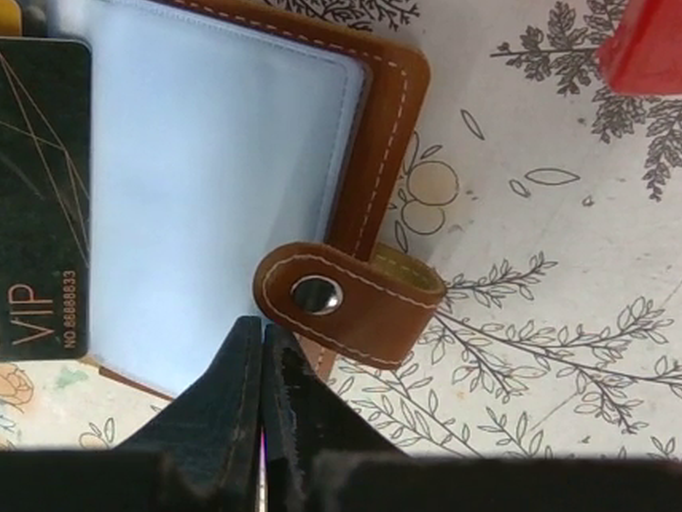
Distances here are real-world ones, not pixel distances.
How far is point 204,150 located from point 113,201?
25 mm

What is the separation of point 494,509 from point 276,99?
104 mm

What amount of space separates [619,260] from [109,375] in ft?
0.407

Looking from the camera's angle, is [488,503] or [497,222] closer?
[488,503]

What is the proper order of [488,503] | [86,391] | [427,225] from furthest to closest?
[86,391], [427,225], [488,503]

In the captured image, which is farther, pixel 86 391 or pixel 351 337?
pixel 86 391

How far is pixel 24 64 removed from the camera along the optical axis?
12.5 centimetres

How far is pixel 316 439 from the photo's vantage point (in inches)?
3.31

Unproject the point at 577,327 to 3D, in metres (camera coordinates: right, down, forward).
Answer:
(0.049, 0.015, 0.150)

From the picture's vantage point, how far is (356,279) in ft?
0.419

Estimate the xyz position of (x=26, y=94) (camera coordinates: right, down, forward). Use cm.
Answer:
(-6.1, -3.1, 12.8)

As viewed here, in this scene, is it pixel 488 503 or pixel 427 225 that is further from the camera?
pixel 427 225

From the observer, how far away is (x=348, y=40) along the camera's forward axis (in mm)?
123

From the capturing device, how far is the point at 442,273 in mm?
149

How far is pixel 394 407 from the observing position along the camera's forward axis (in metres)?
0.169

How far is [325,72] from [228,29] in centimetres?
1.9

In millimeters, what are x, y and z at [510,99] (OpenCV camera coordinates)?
(30, -28, 129)

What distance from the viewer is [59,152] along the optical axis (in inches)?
5.35

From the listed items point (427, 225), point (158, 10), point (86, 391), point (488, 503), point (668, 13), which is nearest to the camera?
point (488, 503)

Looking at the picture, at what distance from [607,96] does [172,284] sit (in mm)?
94

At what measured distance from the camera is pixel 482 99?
0.424ft

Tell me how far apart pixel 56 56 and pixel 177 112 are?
25 mm

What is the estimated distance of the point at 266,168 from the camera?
0.133 metres
